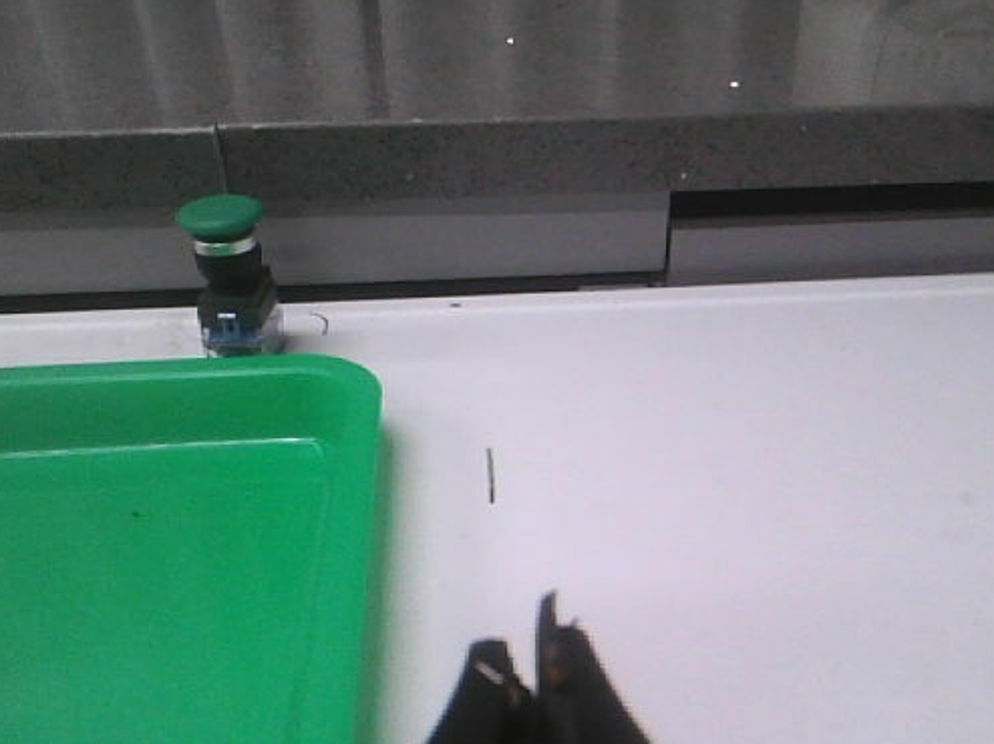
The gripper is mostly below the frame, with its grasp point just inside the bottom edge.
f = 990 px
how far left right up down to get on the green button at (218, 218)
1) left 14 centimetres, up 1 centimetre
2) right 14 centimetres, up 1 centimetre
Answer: 1
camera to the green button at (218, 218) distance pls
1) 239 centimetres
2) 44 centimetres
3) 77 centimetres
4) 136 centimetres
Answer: 2
